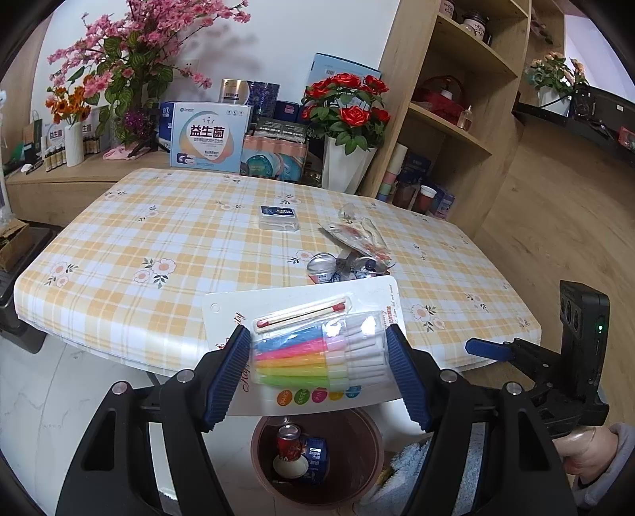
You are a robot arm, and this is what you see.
Q: Is the flowered wrapper located at column 357, row 236 or the checked table located at column 159, row 246 the nearer one?
A: the checked table
Q: How far into the scene is the crushed blue can located at column 324, row 268, counting from the camera?
A: ~38.3 cm
Q: Which has the larger distance to the camera, the surface at column 439, row 217 or the red can located at column 289, row 447?
A: the surface at column 439, row 217
Q: Range to the blue carton located at column 316, row 457?
A: ~51.0 cm
